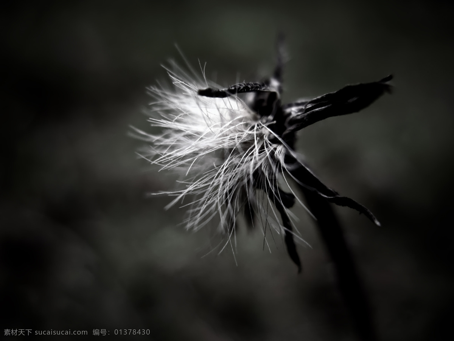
* **the pointed dry sepal located at (335, 103) depth (from camera) (centimetres):** 4
